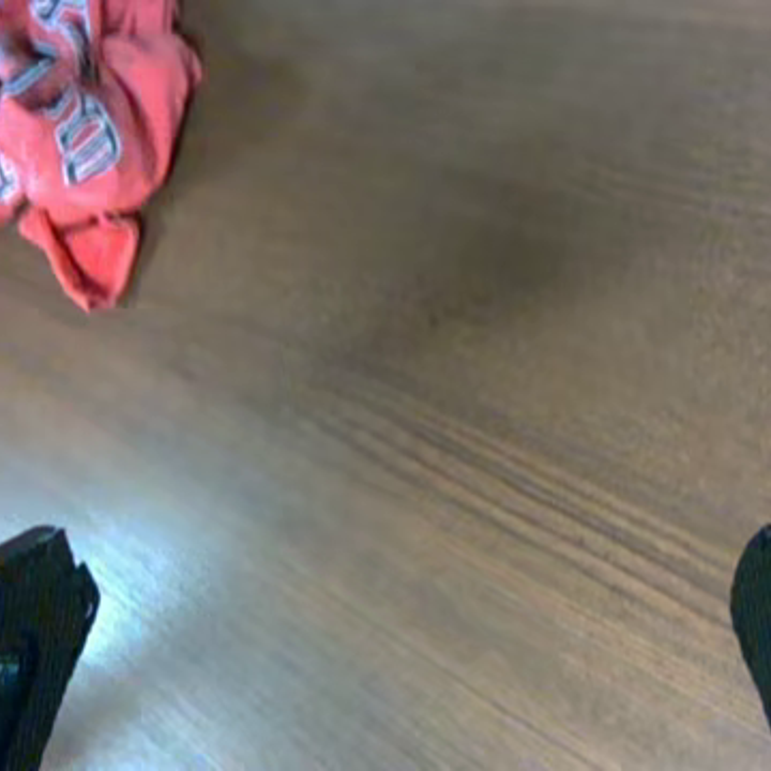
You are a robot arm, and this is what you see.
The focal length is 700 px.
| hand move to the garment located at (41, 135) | Left 21.1 centimetres, up 3.6 centimetres, forward 34.2 centimetres. |
